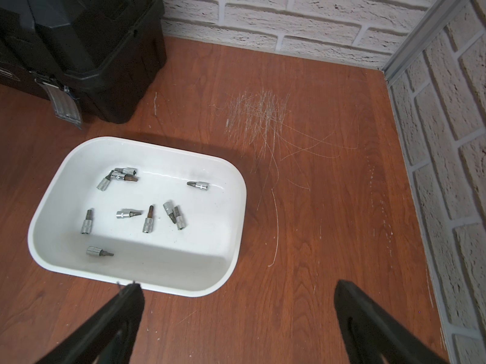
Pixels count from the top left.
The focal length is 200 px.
- By how much, and which way, is the storage box at <205, 239> off to the side of the gripper? No need to be exact. Answer in a sentence.
- The side-to-side move that centers the gripper on the storage box at <205, 239> is 5 cm to the left.
- How far does the hand need to go straight ahead to be even with the storage box at <205, 239>? No need to be exact. Answer in a sentence.
- The forward offset of the storage box at <205, 239> from the gripper's fingertips along the gripper's pointing direction is 17 cm.
